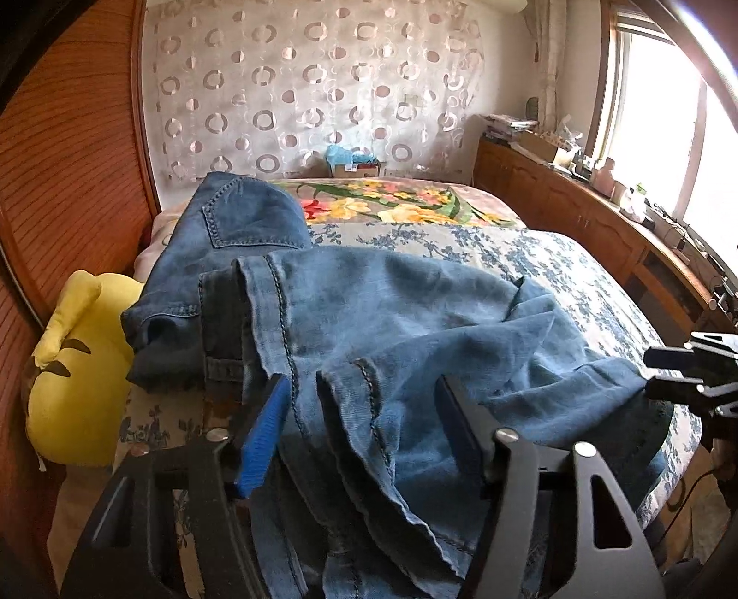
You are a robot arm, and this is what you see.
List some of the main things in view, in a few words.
Jeans, a bed, patterned curtain, window

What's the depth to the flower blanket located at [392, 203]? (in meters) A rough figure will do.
The depth is 1.0m.

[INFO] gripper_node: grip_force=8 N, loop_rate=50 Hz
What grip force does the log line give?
The log line gives a grip force of 8 N.

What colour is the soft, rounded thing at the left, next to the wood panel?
It is yellow.

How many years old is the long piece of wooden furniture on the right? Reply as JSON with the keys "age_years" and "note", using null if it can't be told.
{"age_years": null, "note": "The photo can't show how old it is."}

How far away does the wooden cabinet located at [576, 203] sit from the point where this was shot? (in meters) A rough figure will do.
1.1m or so.

